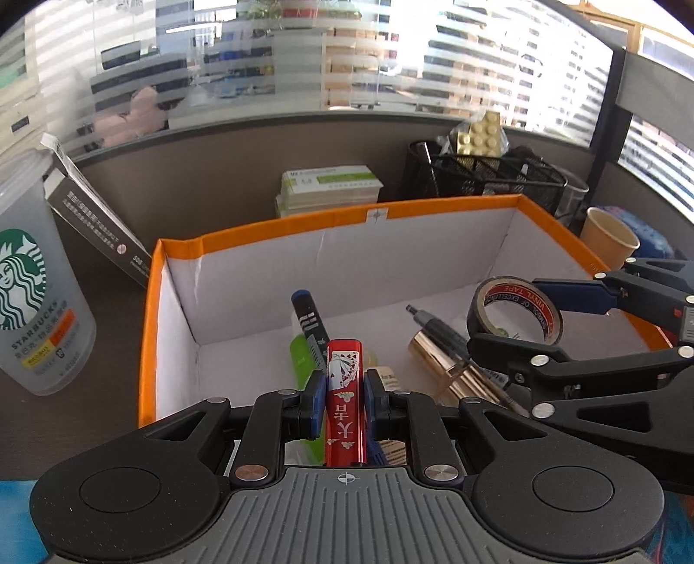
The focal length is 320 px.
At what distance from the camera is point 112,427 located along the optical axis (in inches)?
7.25

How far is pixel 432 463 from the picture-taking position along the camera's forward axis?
2.46 inches

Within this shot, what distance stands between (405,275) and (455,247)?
0.050 m

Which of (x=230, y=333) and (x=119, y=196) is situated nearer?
(x=230, y=333)

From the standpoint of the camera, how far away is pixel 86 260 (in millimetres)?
292

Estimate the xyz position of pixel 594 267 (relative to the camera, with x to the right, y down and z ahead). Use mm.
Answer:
(187, -25, 193)

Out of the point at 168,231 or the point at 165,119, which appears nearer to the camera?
the point at 165,119

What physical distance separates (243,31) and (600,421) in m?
0.363

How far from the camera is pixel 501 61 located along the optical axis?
0.945 feet

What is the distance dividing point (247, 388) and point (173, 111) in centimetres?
26.8

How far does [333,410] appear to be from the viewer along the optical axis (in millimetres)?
133

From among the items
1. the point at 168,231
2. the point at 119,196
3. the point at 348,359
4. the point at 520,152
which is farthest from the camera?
the point at 520,152

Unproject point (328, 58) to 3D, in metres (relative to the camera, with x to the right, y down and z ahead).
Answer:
(-0.020, -0.238, 0.256)

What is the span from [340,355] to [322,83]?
271mm

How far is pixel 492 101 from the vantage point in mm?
328

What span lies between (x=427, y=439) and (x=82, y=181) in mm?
300

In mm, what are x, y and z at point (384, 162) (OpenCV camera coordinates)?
(41, -156, 347)

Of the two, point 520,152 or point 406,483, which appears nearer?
point 406,483

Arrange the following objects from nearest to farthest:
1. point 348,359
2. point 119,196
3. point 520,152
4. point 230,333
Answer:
point 348,359 → point 230,333 → point 119,196 → point 520,152

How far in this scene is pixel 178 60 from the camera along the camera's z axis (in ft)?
0.689

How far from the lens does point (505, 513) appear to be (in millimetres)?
44

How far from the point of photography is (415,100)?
31.0 cm

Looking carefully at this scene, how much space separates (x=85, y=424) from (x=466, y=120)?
0.500 m
